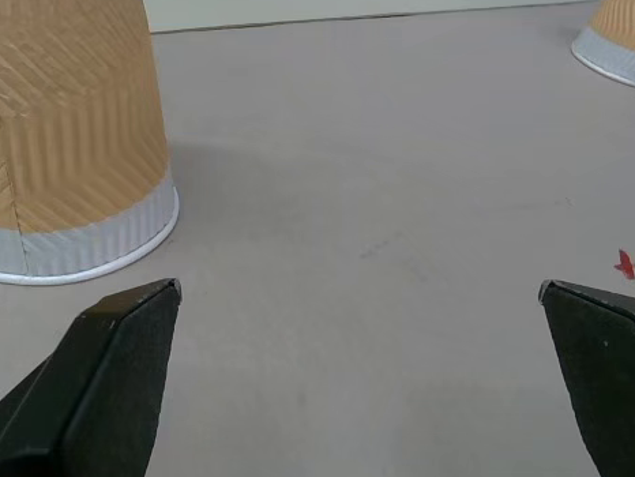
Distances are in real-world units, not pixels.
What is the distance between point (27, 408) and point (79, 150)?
0.094m

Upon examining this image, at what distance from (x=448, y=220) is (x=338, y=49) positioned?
146 millimetres

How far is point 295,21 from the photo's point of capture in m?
0.327

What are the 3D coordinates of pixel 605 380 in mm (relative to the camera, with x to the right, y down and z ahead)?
(44, 22, 81)

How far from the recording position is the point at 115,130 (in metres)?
0.145

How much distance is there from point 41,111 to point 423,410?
0.404 feet

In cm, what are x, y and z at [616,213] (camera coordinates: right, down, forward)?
(12.7, -1.1, 22.8)

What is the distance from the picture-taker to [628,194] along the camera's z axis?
243 mm

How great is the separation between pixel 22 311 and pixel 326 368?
0.085 metres

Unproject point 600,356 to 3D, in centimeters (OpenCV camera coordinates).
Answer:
(4.4, 1.8, 8.3)

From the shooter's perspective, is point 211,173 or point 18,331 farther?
point 211,173

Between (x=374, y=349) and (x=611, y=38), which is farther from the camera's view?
(x=611, y=38)

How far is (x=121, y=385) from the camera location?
0.073 metres

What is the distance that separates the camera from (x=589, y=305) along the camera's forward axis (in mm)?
87

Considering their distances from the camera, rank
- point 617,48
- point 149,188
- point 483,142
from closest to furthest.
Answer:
point 149,188 → point 483,142 → point 617,48

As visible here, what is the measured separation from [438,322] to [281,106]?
13.0 cm

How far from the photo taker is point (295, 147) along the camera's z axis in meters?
0.226

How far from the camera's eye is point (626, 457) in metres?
0.075

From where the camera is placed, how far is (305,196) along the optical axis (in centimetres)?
20.3

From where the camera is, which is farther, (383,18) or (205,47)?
(383,18)

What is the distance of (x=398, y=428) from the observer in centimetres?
13.8

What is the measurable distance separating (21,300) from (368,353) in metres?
0.098

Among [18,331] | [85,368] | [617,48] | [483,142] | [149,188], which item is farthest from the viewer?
[617,48]
